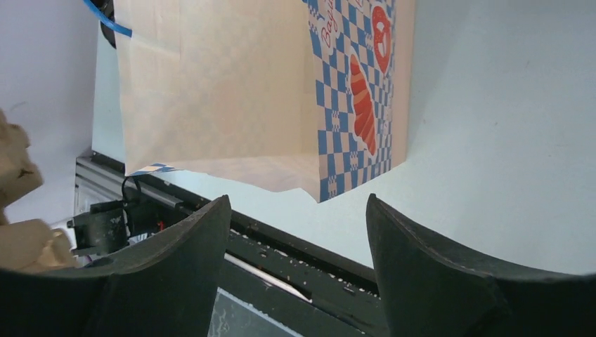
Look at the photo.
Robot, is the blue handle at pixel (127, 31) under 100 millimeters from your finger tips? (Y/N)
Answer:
N.
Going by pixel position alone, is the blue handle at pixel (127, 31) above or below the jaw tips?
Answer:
Above.
